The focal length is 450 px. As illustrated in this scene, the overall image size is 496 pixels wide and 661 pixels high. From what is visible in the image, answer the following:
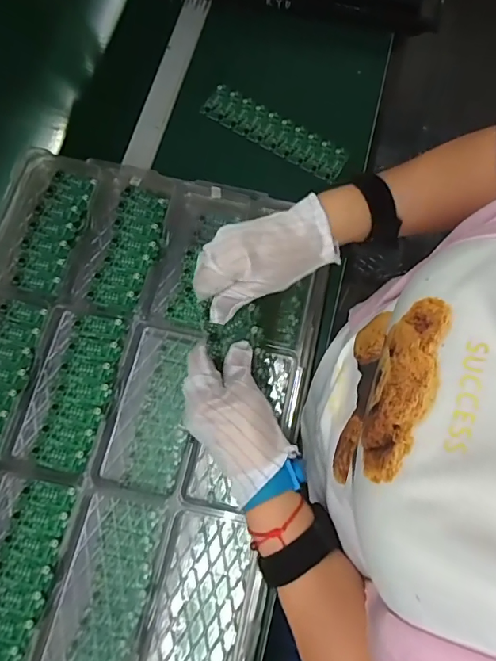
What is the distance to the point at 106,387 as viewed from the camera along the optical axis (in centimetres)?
52.9

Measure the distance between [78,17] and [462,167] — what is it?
3.290 ft

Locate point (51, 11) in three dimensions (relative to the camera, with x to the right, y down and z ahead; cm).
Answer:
(-40.8, -68.6, 95.1)

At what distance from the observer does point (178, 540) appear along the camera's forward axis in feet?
1.625

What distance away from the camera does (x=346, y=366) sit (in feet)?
1.140

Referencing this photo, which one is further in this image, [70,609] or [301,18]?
[301,18]

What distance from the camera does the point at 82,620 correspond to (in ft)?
1.645

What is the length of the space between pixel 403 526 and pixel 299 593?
0.156 meters

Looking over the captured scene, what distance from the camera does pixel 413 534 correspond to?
19.6 centimetres

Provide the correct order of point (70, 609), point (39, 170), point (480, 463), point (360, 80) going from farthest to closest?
point (360, 80) > point (39, 170) > point (70, 609) > point (480, 463)

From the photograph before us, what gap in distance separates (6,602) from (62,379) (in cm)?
21.4

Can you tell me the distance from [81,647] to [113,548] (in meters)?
0.088

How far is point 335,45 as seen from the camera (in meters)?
0.665

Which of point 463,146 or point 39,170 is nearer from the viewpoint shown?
point 463,146

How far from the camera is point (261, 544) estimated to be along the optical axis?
1.111 ft

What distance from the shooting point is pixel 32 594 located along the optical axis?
0.493 metres

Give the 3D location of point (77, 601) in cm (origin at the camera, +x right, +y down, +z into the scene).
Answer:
(-16.1, 26.2, 49.9)

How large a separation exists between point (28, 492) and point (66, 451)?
0.053m

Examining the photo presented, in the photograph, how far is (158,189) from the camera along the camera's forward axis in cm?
58.0

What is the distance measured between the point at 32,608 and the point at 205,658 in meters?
0.173

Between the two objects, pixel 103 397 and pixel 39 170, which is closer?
pixel 103 397

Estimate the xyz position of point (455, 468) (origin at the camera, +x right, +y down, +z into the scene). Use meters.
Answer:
(0.091, 0.058, 0.192)

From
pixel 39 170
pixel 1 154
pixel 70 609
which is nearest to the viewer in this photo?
pixel 70 609
